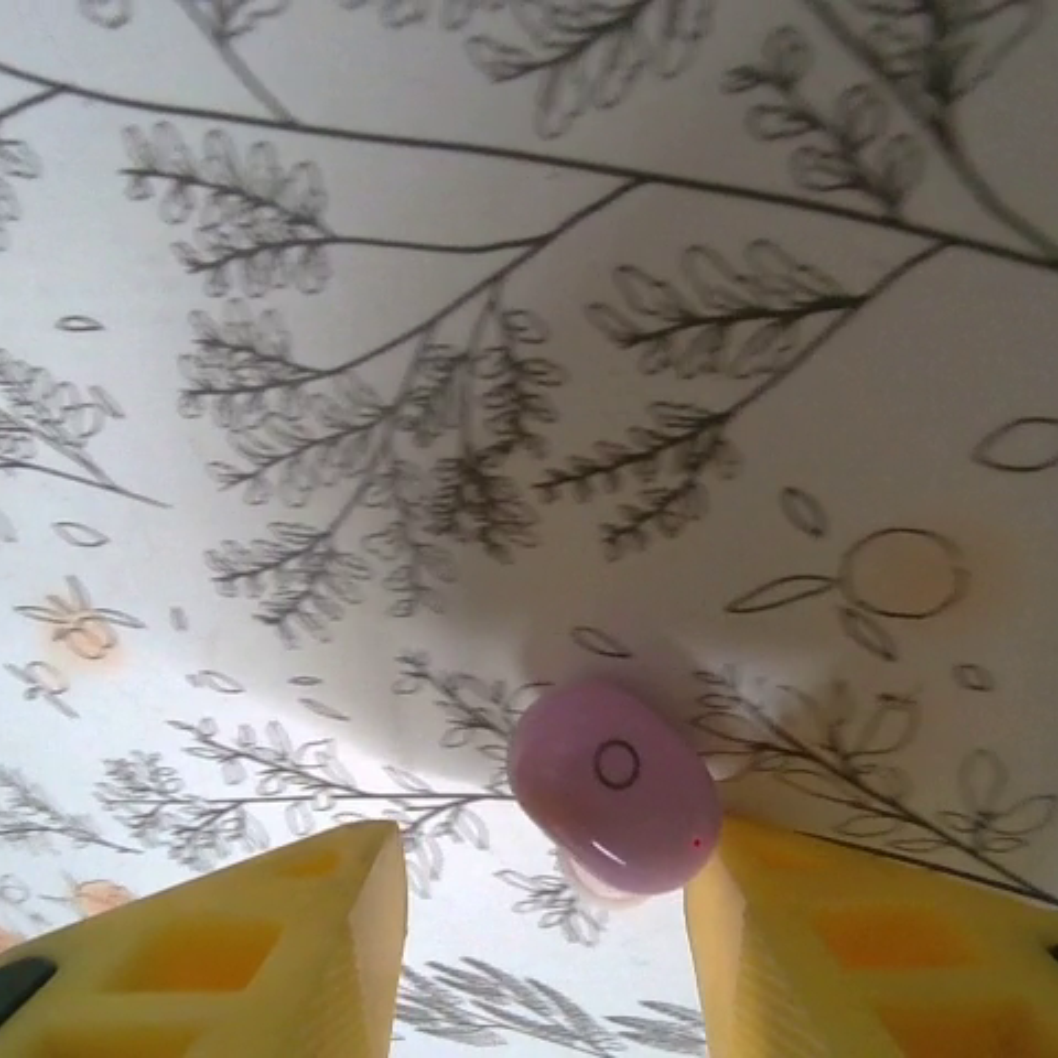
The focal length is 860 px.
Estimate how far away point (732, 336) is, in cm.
6.3
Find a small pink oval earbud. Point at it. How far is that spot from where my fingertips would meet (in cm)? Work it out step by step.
Where the fingertips would meet: pixel (546, 856), depth ≈ 9.3 cm
Small pink oval earbud: pixel (605, 772), depth ≈ 8.0 cm
Ahead = object depth − fingertip depth = 8.0 − 9.3 = -1.3 cm
Right of the fingertips ≈ 0.5 cm
Down from the fingertips ≈ -1.3 cm
Total distance = √(ahead² + right² + down²) = √((-1.3)² + 0.5² + (-1.3)²) = 1.9 cm
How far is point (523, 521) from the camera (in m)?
0.078
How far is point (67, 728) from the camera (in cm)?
12.2
